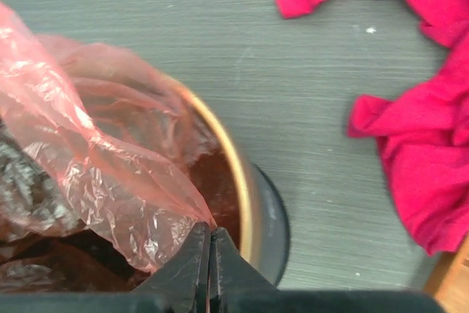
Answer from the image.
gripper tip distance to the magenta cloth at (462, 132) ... 0.366 m
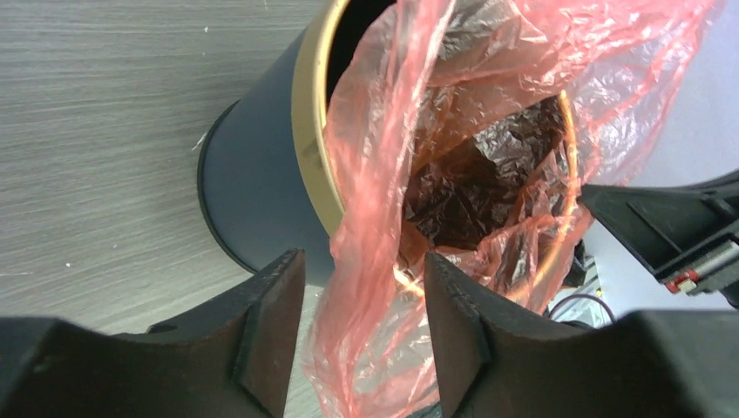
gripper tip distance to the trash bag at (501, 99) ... 0.114 m
